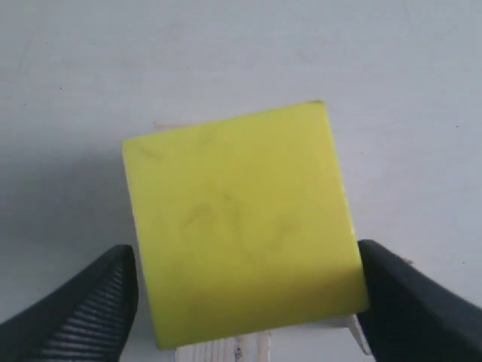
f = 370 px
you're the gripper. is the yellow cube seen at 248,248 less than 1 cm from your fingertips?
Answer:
no
